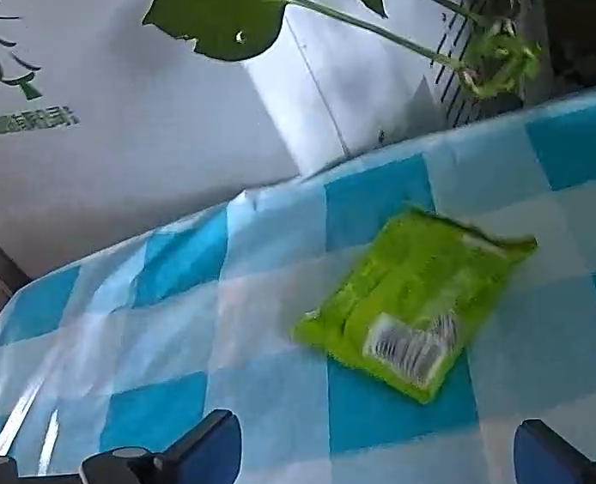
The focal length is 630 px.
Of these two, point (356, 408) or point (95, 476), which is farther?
point (356, 408)

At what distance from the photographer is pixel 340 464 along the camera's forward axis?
22.2cm

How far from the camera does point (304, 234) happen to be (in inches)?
12.76

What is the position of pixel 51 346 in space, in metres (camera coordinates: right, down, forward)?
(-0.142, 0.058, 0.342)

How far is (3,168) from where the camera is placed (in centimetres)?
52.2

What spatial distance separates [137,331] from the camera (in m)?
0.322

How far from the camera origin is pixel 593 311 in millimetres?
225

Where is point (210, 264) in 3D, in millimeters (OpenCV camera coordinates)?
(-46, 12, 336)

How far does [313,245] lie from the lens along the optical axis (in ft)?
1.037

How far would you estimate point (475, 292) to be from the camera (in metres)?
0.237

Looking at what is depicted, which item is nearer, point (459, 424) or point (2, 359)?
point (459, 424)

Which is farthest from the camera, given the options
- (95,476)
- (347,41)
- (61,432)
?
(347,41)

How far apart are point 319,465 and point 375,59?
0.266 m

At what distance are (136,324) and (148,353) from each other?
0.025 metres

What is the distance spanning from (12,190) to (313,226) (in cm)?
36.1

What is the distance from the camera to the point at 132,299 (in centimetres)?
34.1

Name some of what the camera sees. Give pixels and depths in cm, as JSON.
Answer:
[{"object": "green snack packet", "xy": [415, 301], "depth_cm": 24.5}]

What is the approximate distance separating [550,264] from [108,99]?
265 mm
